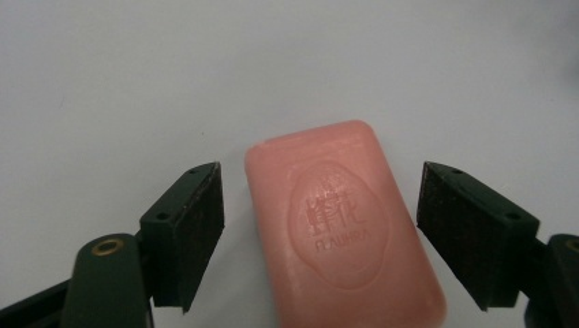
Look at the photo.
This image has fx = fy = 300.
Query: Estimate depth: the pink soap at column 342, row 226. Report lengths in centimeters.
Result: 10 cm
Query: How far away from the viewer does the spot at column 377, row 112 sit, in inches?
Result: 6 in
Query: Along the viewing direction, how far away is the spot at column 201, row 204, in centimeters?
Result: 8 cm
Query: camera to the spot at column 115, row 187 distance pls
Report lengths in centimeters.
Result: 14 cm
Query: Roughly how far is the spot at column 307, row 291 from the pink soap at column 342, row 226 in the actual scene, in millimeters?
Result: 23 mm
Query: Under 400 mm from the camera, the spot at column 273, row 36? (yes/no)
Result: yes
